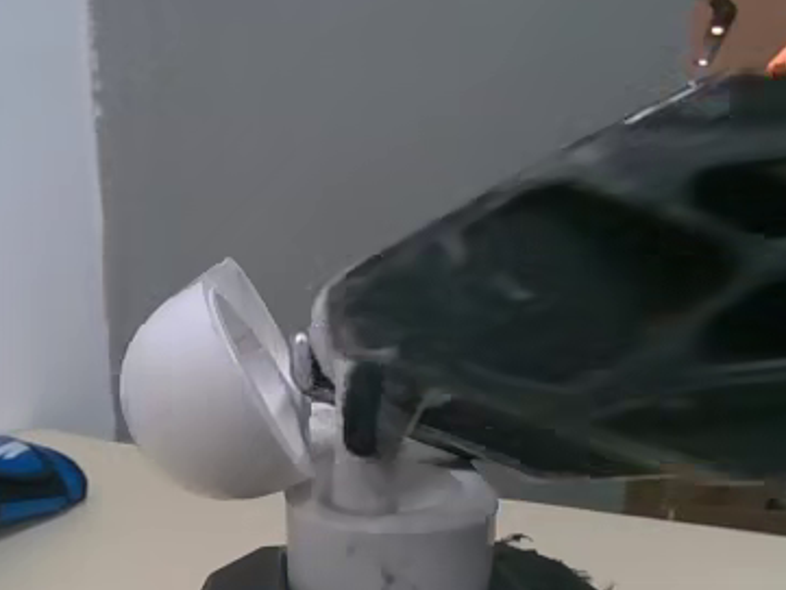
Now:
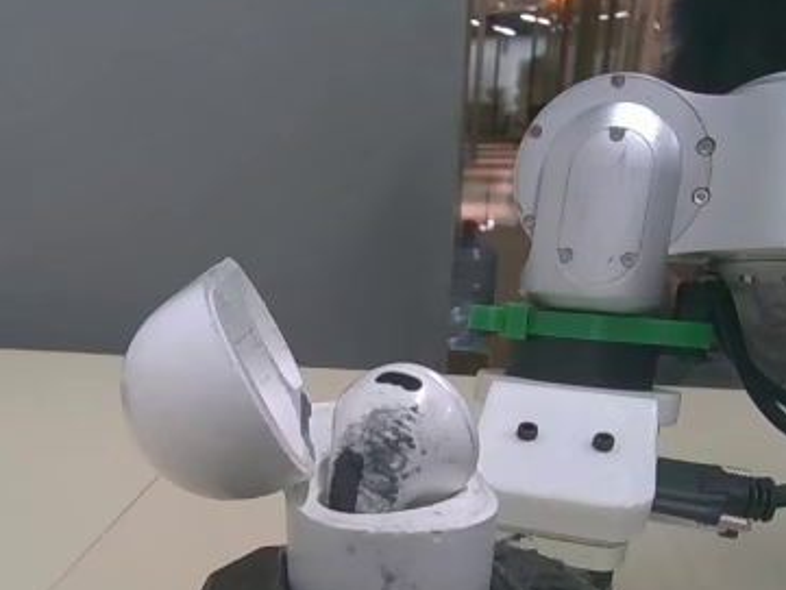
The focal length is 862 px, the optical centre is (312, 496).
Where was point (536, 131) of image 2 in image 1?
moved
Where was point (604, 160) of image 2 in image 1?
moved
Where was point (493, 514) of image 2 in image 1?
moved
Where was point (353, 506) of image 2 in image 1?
moved
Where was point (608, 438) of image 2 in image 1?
moved
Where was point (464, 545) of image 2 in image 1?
moved
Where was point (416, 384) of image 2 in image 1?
moved
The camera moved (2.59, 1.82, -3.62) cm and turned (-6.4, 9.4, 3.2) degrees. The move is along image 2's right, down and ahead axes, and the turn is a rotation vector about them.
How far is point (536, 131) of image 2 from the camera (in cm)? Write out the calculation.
Same point in image 1: it moved, so can't triangulate
Depth: about 24.1 cm
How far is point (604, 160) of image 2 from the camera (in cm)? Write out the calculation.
Same point in image 1: it moved, so can't triangulate
Depth: about 22.6 cm
